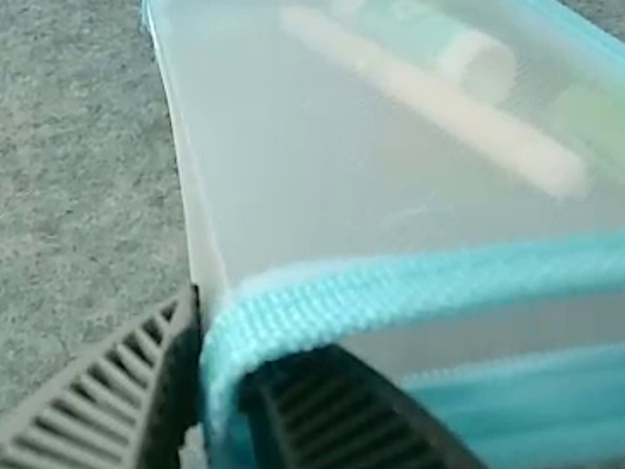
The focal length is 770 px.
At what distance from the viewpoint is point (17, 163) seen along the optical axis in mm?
246

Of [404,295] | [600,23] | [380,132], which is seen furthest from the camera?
[600,23]

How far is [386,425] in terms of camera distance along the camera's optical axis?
94 mm

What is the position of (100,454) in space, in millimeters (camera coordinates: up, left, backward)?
(-25, 24, -89)

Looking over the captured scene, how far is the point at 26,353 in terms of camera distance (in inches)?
8.28

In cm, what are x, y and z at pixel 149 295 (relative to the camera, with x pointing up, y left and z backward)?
(-1.7, 4.5, -21.4)

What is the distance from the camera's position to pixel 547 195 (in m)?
0.176

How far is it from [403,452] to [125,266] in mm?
146

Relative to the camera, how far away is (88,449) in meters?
0.090

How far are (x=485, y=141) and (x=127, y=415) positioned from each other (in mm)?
122

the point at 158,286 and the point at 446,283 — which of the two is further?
the point at 158,286

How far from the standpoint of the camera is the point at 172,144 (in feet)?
0.797

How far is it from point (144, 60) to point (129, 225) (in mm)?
69

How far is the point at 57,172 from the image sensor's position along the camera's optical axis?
24.2 cm

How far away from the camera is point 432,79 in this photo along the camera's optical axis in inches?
8.14

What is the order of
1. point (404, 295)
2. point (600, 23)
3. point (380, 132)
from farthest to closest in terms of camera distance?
point (600, 23) → point (380, 132) → point (404, 295)

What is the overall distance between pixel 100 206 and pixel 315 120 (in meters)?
0.078

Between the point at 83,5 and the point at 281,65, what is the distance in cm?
11.6

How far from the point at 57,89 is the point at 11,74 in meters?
0.022

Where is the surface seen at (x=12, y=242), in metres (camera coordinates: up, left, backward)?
(-0.002, 0.090, -0.230)

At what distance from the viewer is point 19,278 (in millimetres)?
223

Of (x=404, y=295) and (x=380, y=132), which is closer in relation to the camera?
(x=404, y=295)
